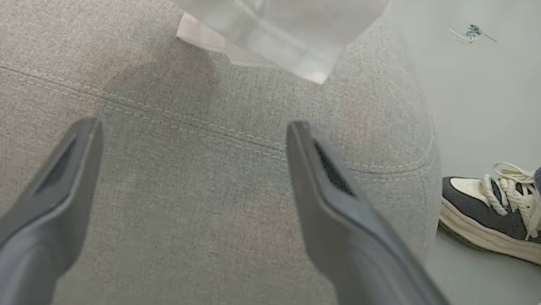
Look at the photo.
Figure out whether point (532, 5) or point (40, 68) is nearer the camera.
point (40, 68)
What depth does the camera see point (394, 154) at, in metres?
0.343
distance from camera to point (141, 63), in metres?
0.312
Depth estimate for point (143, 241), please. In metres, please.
0.324
